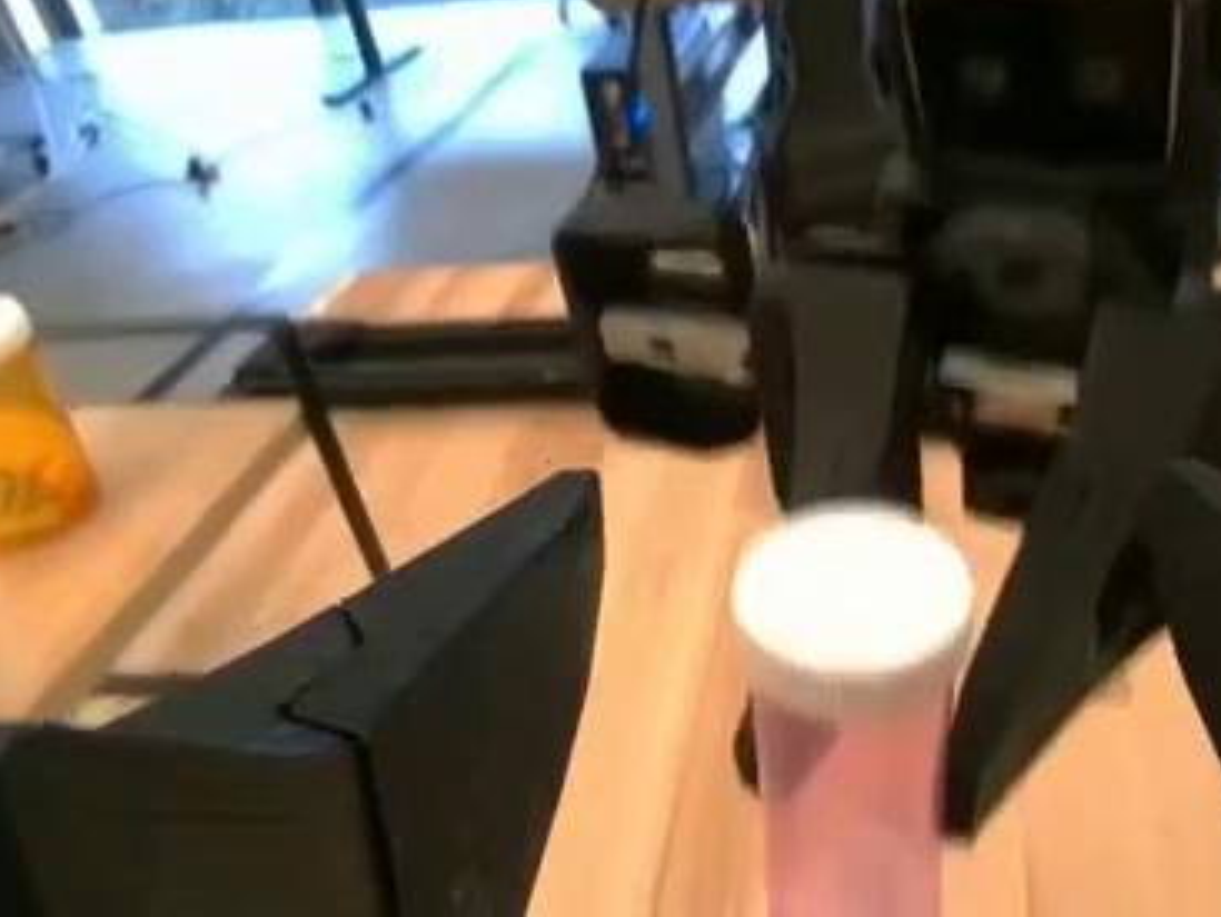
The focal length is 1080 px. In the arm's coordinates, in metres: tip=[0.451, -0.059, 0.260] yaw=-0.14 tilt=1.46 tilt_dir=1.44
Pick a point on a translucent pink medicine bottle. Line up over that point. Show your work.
Translucent pink medicine bottle: pixel (849, 578)
Going straight down, the gripper lands at: (881, 612)
Gap right in the picture ≈ -0.003 m
Gap up in the picture ≈ 0.006 m
Picture right, in the arm's axes = (cos(yaw), sin(yaw)) = (cos(-0.14), sin(-0.14)) = (0.990, -0.140)
Picture up, in the arm's axes = (-sin(yaw), cos(yaw)) = (0.140, 0.990)
Move = gap right × picture right + gap up × picture up = -0.003 × (0.990, -0.140) + 0.006 × (0.140, 0.990) = (-0.002, 0.006) m
Goal = tip + move = (0.451, -0.059) + (-0.002, 0.006) = (0.449, -0.053) m
Distance to move = √((-0.002)² + 0.006²) = 0.006 m
Lined up before the move (within 0.02 m)? 0.006 < 0.02, so yes
